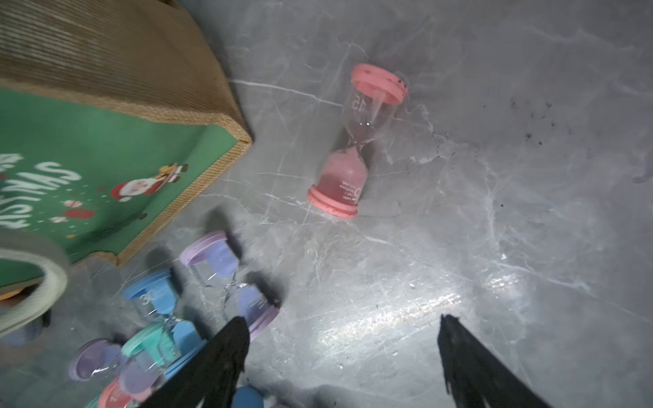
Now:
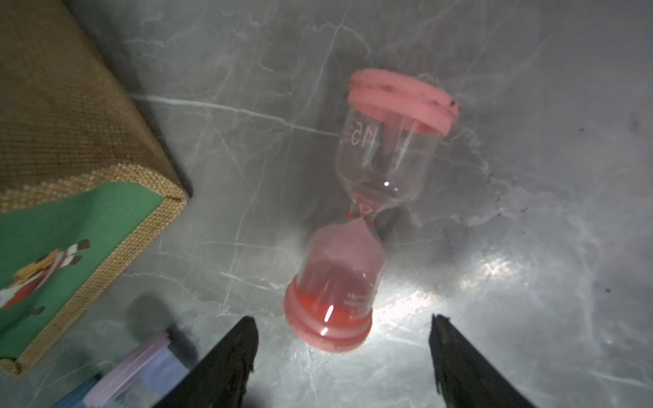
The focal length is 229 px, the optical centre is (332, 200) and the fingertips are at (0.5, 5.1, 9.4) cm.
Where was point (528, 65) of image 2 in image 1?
[455, 69]
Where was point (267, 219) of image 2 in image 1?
[299, 158]
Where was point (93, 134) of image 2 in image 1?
[208, 96]
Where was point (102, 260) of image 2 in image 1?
[191, 182]
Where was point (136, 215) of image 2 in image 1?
[219, 151]
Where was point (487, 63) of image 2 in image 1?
[433, 67]
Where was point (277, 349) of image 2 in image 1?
[296, 248]
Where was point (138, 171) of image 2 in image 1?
[228, 120]
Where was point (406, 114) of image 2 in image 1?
[378, 86]
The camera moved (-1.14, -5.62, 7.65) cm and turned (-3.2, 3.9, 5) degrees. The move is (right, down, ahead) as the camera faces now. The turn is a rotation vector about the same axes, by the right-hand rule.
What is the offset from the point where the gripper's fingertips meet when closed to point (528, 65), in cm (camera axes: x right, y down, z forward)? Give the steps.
Same point in image 1: (455, 69)
Lens distortion: small
Corrected for the turn = (455, 69) rotated by (3.2, -3.9, -5) degrees = (427, 46)
Shift in x = 427 - 528 = -101 px
Pixels from centre = 427 - 332 = 95 px
Depth = (focal length * move right - pixels from centre * move ahead) / shift = (229 * (-1.14) - 95 * 7.65) / (-101) = (-261.06 - 726.75) / (-101) = -987.81 / (-101) = 9.8 cm
Right of the camera ~ 8.4 cm
Down from the camera ~ -5.4 cm
Offset = (right, down, depth) - fingertips = (8.4, -5.4, 9.8) - (0.5, 5.1, 9.4) = (7.9, -10.5, 0.4) cm
If I closed now, would that point be between the fingertips? no
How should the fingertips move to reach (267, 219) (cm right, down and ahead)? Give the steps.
Same point in image 1: (299, 158)
Lens distortion: small
Corrected for the turn = (299, 158) rotated by (3.2, -3.9, -5) degrees = (278, 148)
Shift in y = 148 - 219 = -71 px
Pixels from centre = 148 - 200 = -52 px
Depth = (focal length * move down - pixels from centre * move ahead) / shift = (229 * (-5.62) - (-52) * 7.65) / (-71) = (-1286.98 - (-397.8)) / (-71) = -889.18 / (-71) = 12.5 cm
Right of the camera = (x - centre x) * depth / focal length = (267 - 332) * 12.5 / 229 = -3.5 cm
Down from the camera = (y - centre y) * depth / focal length = (219 - 200) * 12.5 / 229 = 1.0 cm
Offset = (right, down, depth) - fingertips = (-3.5, 1.0, 12.5) - (0.5, 5.1, 9.4) = (-4.0, -4.1, 3.1) cm
If I closed now, would that point be between the fingertips? no
